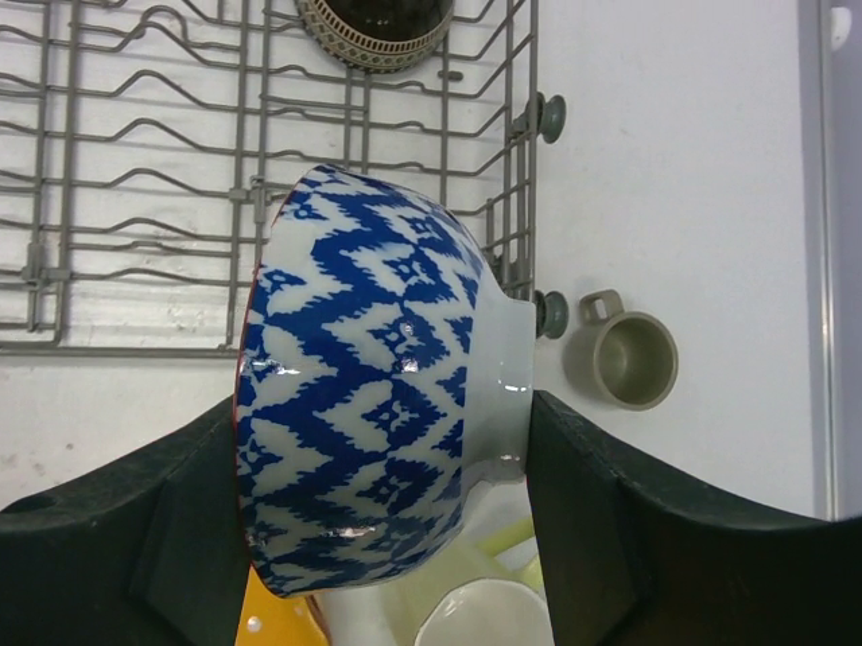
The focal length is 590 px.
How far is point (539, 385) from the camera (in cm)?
43.3
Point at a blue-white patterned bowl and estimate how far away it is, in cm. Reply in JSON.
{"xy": [388, 353], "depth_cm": 11.4}
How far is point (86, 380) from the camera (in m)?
0.358
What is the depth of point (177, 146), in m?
0.376
